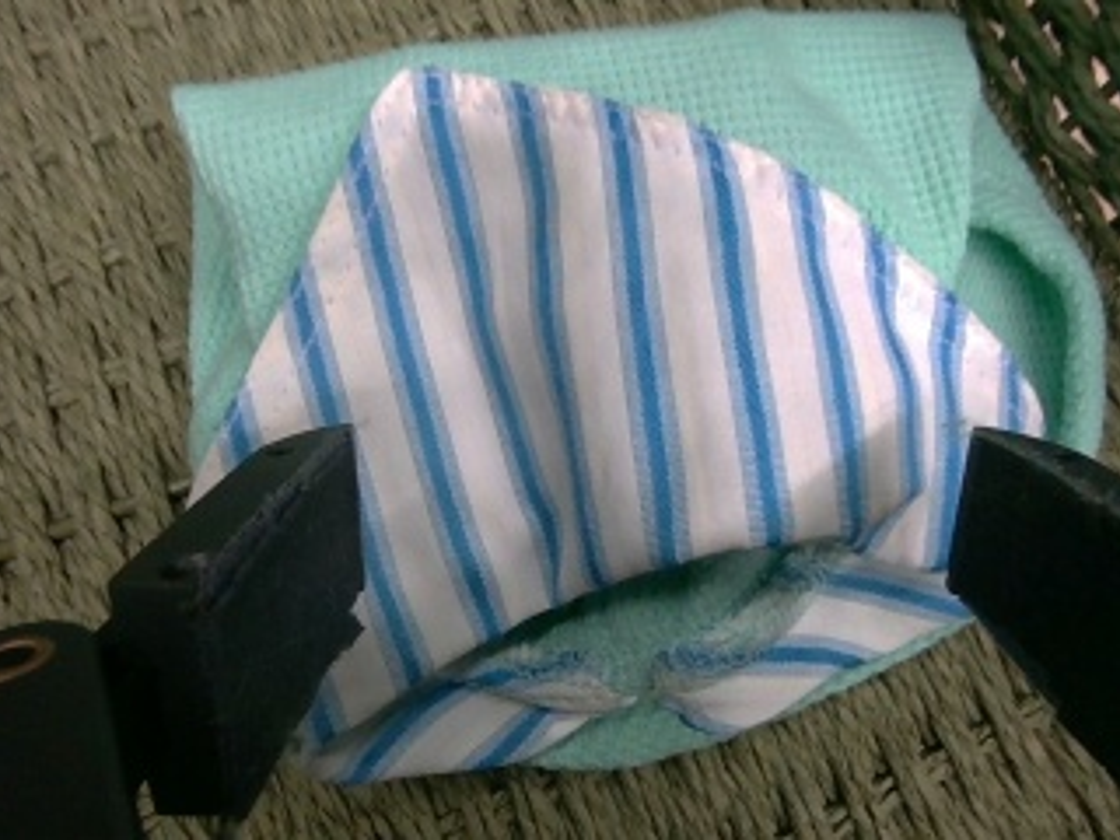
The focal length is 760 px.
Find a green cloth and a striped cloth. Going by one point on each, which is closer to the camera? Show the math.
Green cloth: pixel (841, 92), depth ≈ 13.6 cm
Striped cloth: pixel (645, 365), depth ≈ 11.6 cm
Compare the depths: 11.6 < 13.6
Closer to the camera: striped cloth
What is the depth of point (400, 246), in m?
0.119
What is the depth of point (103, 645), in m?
0.064
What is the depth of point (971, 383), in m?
0.101
